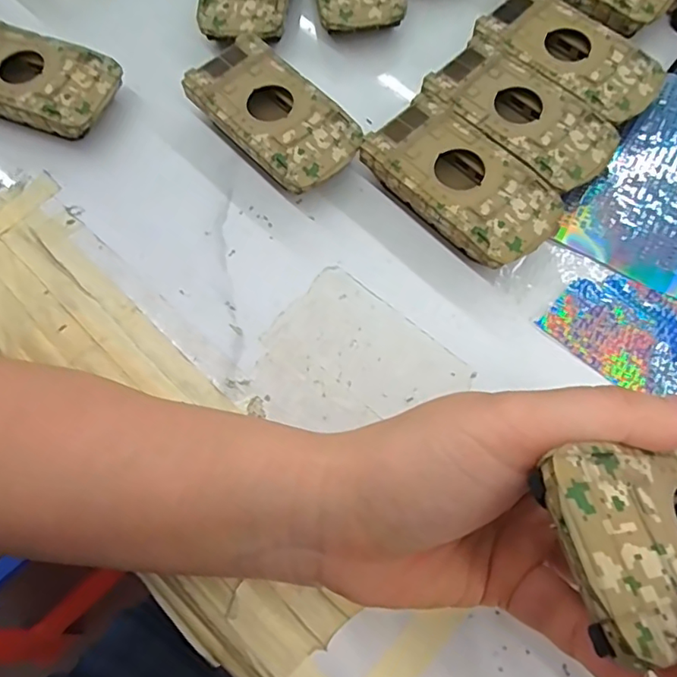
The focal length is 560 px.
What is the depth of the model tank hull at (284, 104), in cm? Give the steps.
Edges: (216, 56), (340, 171)
Real size ≈ 9.1 cm
Size in pixels = √((340 − 216)² + (171 − 56)²) = 169 px
Distance = focal length × real size ÷ size in pixels = 560 × 9.1 ÷ 169 = 30.2 cm
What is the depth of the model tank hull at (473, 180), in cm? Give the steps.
Edges: (391, 120), (539, 246)
Real size ≈ 9.7 cm
Size in pixels = √((539 − 391)² + (246 − 120)²) = 194 px
Distance = focal length × real size ÷ size in pixels = 560 × 9.7 ÷ 194 = 28.0 cm
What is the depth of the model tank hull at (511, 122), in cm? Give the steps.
Edges: (453, 58), (603, 170)
Real size ≈ 9.8 cm
Size in pixels = √((603 − 453)² + (170 − 58)²) = 187 px
Distance = focal length × real size ÷ size in pixels = 560 × 9.8 ÷ 187 = 29.3 cm
